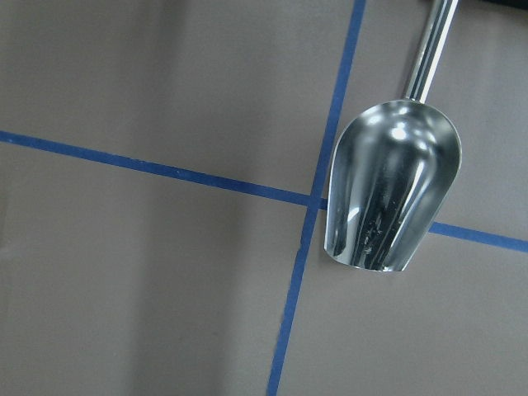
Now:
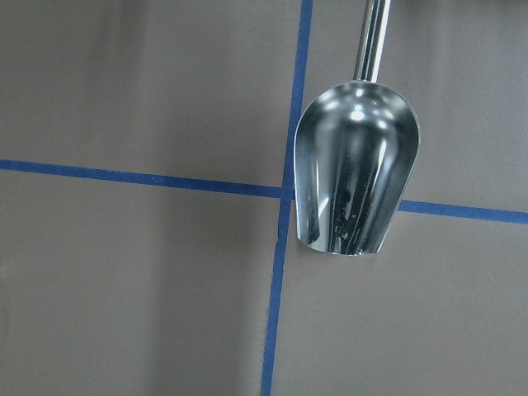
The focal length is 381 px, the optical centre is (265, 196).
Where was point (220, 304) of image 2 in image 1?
[234, 306]
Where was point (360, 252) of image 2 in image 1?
[384, 268]
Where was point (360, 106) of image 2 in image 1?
[403, 125]
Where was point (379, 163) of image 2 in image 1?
[414, 183]
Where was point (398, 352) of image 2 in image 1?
[406, 370]
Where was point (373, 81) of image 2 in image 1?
[421, 101]
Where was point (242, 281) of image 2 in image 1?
[259, 286]
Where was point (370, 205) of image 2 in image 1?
[400, 223]
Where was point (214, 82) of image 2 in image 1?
[252, 81]
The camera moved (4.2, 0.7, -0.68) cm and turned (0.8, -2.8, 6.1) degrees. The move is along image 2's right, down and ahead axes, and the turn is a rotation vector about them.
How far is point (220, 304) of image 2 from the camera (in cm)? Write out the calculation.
In image 1: (234, 306)
Lens distortion: small
Without the rotation = (234, 306) rotated by (-0.8, 2.8, -6.1) degrees = (265, 313)
Parallax in x = 265 - 220 = 45 px
Pixels from centre = 265 - 265 = 0 px
Depth = (focal length · move right - pixels from centre · move ahead) / parallax = (381 · 4.2 - 0 · (-0.68)) / 45 = (1600.2 - 0) / 45 = 1600.2 / 45 = 35.6 cm
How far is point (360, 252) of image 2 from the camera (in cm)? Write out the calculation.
In image 1: (384, 268)
Lens distortion: small
Without the rotation = (384, 268) rotated by (-0.8, 2.8, -6.1) degrees = (413, 260)
Parallax in x = 413 - 360 = 53 px
Pixels from centre = 413 - 265 = 148 px
Depth = (focal length · move right - pixels from centre · move ahead) / parallax = (381 · 4.2 - 148 · (-0.68)) / 53 = (1600.2 - (-100.64)) / 53 = 1700.84 / 53 = 32.1 cm
